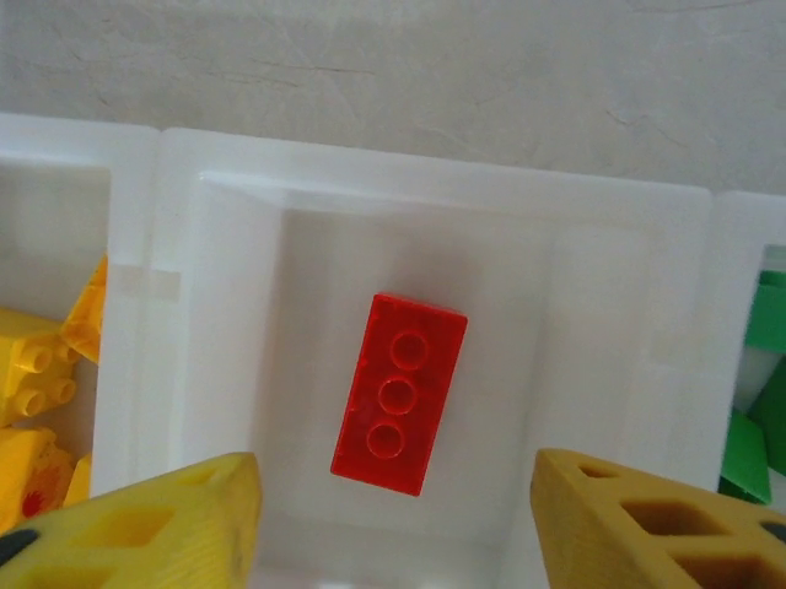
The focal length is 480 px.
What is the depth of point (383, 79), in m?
0.177
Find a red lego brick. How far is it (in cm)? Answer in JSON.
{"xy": [413, 338], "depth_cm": 16.0}
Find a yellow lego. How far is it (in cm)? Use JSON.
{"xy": [37, 361], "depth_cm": 16.7}
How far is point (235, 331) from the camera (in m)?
0.140
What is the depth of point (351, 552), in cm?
19.1
